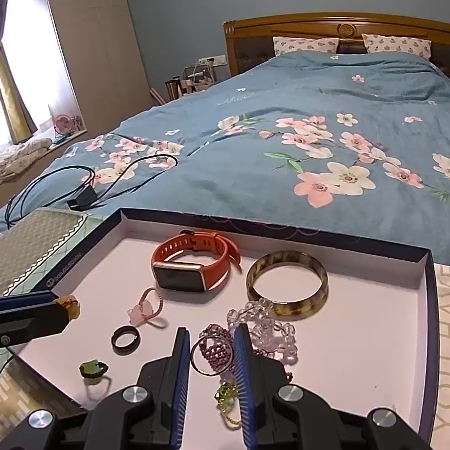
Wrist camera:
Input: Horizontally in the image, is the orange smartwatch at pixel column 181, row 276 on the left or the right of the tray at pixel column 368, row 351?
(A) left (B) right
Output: (A)
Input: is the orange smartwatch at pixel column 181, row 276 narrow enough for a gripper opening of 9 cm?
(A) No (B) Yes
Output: (B)
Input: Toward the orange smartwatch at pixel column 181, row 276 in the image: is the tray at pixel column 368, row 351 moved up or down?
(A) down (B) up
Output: (B)
